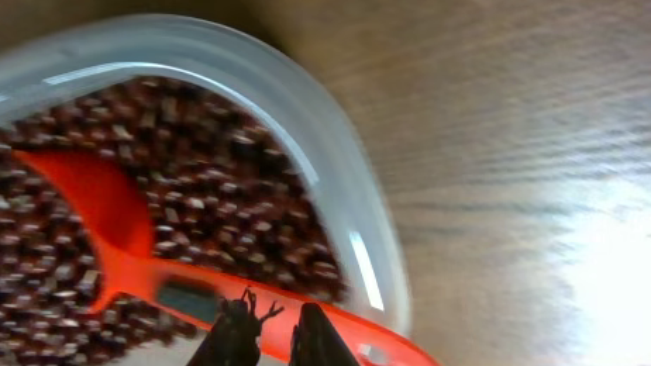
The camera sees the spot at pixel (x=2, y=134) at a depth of 11.9 centimeters.
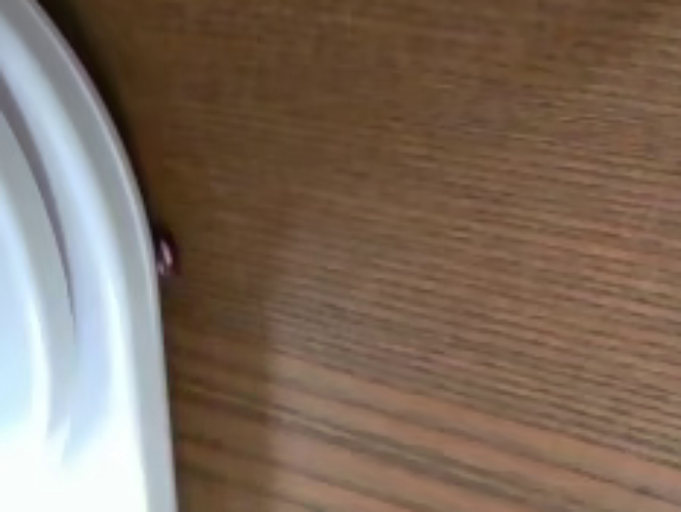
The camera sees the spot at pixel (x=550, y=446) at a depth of 17.5 centimeters.
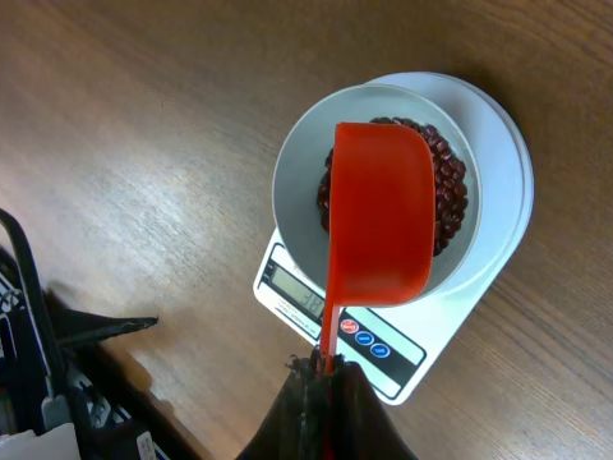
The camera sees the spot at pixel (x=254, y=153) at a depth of 35.8 centimeters.
